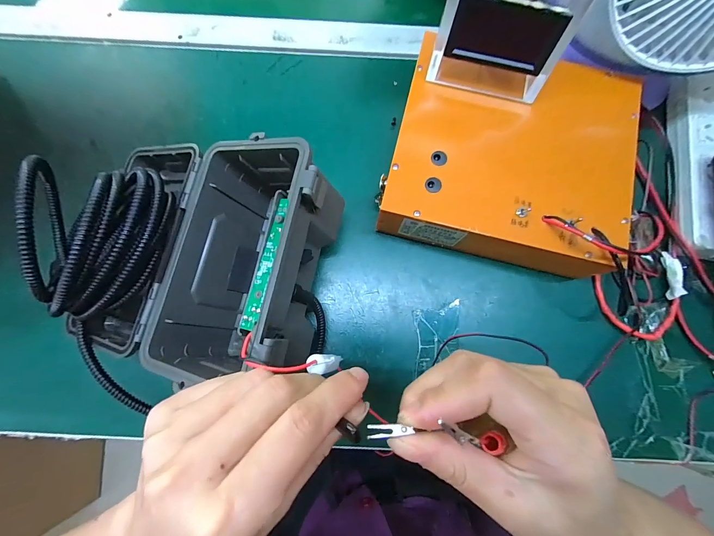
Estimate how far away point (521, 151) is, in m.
0.26
